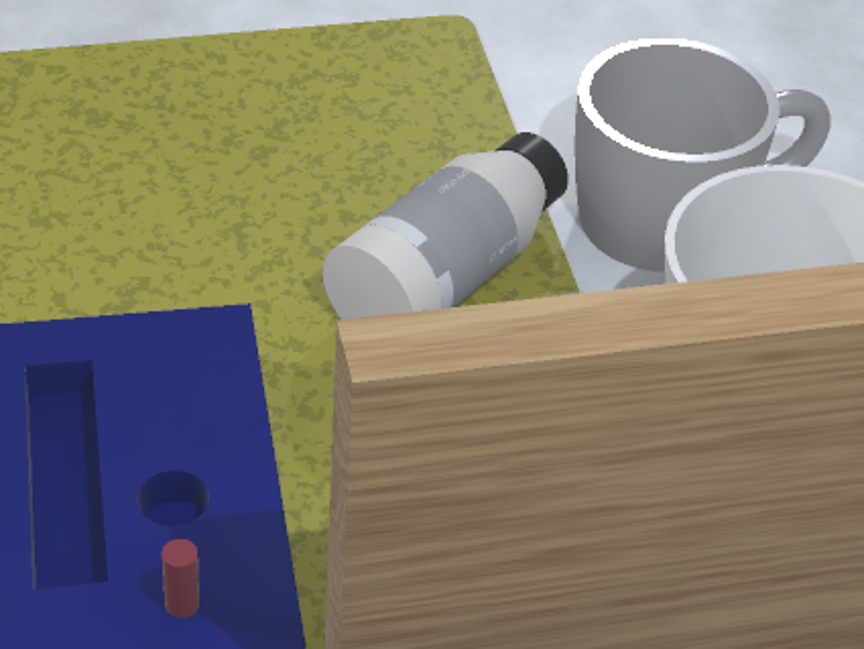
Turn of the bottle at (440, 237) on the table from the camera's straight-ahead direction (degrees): 36°
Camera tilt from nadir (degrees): 46°
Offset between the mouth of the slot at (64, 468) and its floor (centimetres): 1.5 centimeters
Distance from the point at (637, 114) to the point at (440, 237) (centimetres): 12.3 centimeters
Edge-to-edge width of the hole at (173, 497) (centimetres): 2.3 centimeters
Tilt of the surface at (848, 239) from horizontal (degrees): 81°
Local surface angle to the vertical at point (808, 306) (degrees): 90°
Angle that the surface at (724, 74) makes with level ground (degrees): 88°
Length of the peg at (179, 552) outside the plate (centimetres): 2.4 centimeters
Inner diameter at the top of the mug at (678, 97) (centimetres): 6.7 centimeters
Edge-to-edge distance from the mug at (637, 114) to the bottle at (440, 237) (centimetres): 0.4 centimeters
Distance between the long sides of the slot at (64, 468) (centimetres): 2.3 centimeters
